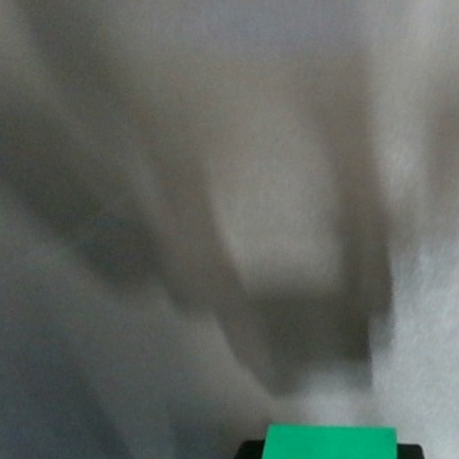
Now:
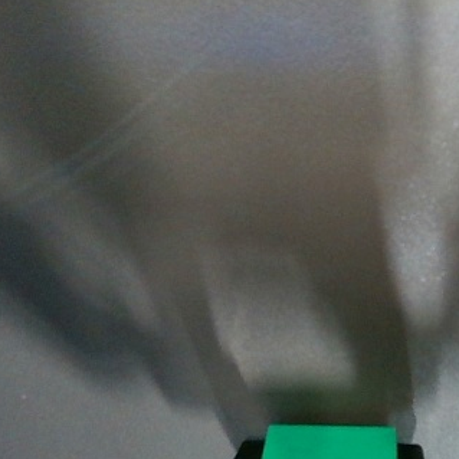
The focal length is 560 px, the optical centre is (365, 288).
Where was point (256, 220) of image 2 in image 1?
[194, 286]
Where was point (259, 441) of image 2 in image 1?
on the gripper
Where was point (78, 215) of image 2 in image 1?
[63, 279]
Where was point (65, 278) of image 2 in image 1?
[52, 322]
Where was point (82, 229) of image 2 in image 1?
[66, 289]
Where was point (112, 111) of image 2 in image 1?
[88, 212]
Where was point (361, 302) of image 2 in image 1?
[274, 344]
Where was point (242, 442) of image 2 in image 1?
on the gripper
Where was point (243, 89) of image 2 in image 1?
[181, 201]
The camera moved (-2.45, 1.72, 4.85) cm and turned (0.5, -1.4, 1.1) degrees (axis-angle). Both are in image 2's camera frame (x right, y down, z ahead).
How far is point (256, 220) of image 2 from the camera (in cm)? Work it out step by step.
In image 1: (194, 286)
Lens distortion: small
Without the rotation = (194, 286) rotated by (-0.5, 1.4, -1.1) degrees = (209, 294)
Parallax in y = 294 − 220 = 74 px
Pixels from centre = 294 − 288 = 6 px
Depth = (focal length × move down − pixels from centre × move ahead) ÷ parallax = (560 × 1.72 − 6 × 4.85) ÷ 74 = (963.2 − 29.1) ÷ 74 = 934.1 ÷ 74 = 12.6 cm
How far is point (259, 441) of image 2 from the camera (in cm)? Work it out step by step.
In image 1: it moves with the camera, so can't triangulate
Depth by eye ≈ 15.9 cm
